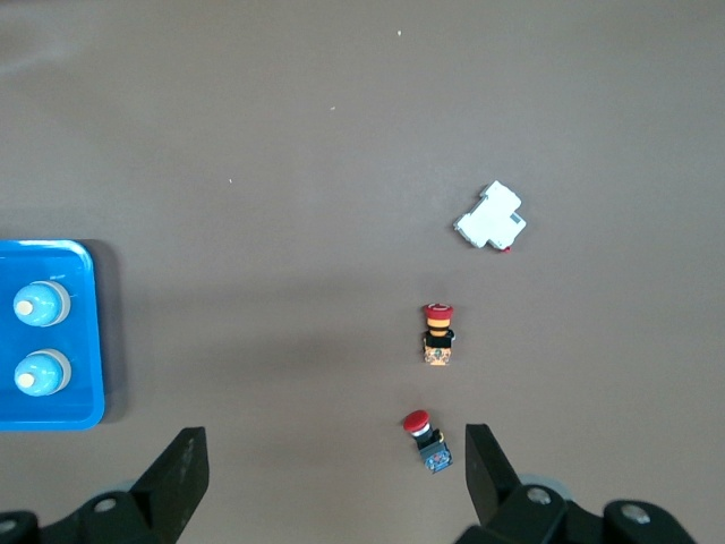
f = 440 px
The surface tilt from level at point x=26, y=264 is 1 deg.
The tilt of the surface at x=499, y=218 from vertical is 89 deg.
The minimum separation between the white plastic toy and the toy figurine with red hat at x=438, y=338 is 8.3 cm.
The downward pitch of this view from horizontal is 84 deg.
